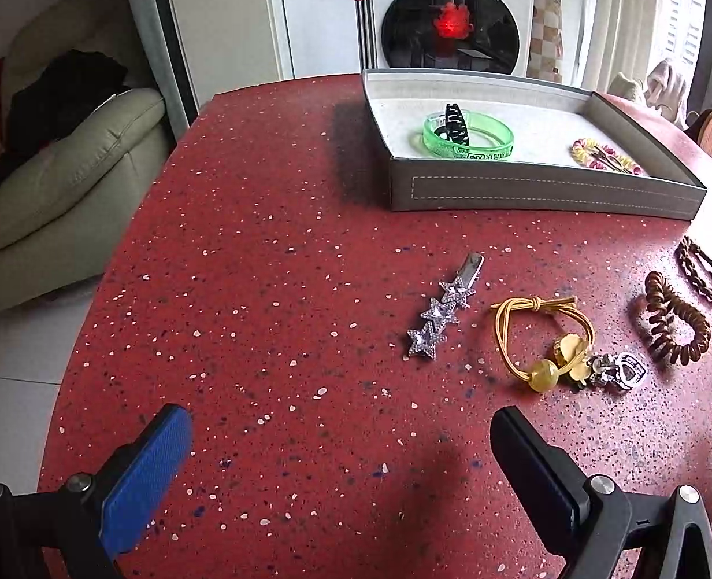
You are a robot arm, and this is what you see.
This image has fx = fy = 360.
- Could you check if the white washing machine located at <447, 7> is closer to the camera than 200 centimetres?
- Yes.
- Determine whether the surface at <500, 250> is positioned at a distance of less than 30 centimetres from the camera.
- Yes.
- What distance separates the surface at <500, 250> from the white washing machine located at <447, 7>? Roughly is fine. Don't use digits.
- One hundred seventeen centimetres.
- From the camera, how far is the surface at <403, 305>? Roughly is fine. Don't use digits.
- Seventeen centimetres.
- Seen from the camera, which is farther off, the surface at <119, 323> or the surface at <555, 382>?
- The surface at <119, 323>.
